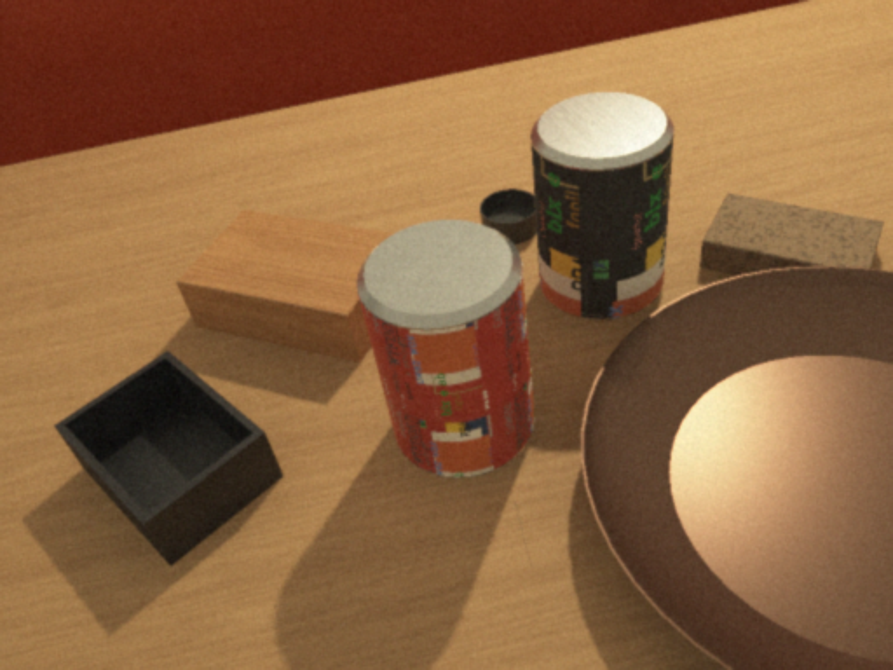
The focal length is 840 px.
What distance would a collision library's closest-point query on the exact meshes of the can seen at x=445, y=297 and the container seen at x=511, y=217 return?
roughly 0.12 m

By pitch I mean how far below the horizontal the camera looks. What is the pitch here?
roughly 43 deg

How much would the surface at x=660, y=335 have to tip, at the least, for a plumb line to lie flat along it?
roughly 51 deg

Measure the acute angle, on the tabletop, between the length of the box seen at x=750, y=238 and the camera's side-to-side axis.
roughly 29 deg

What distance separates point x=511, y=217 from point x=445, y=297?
roughly 0.23 m

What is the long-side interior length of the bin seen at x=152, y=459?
roughly 0.08 m

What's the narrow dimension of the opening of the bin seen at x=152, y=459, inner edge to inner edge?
roughly 0.06 m

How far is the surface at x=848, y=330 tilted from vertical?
roughly 63 deg

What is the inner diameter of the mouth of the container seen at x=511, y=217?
roughly 0.04 m

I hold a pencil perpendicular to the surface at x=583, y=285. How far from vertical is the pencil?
roughly 90 deg

